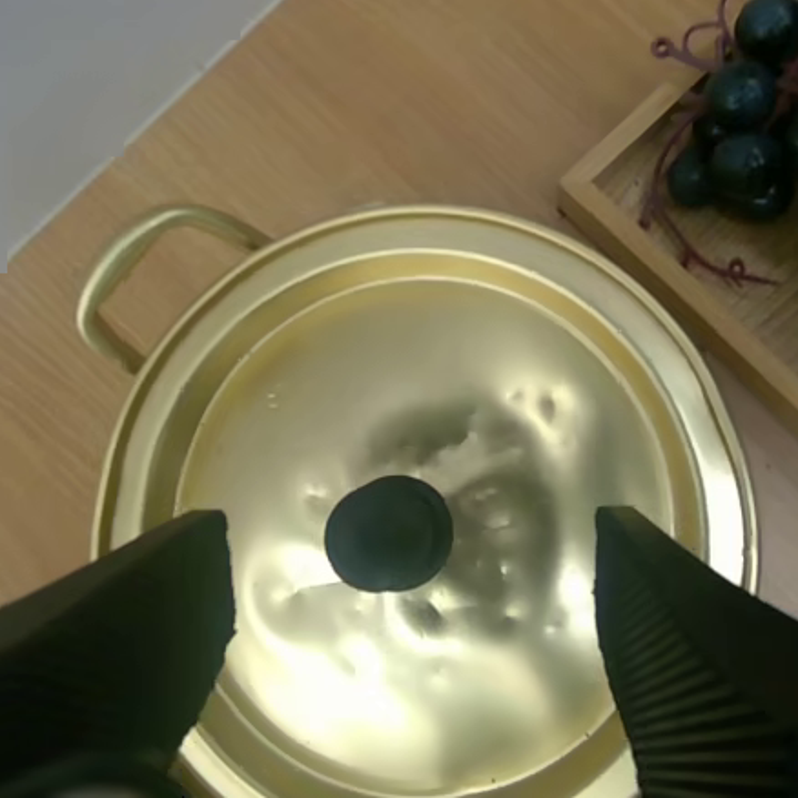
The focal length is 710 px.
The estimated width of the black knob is 1 in.
